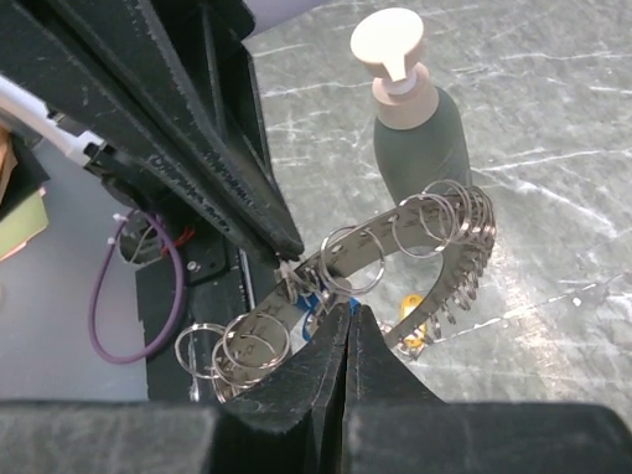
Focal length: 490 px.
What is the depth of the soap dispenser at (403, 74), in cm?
36.8
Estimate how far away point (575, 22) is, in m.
0.53
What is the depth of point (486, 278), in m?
0.44
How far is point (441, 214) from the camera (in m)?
0.17
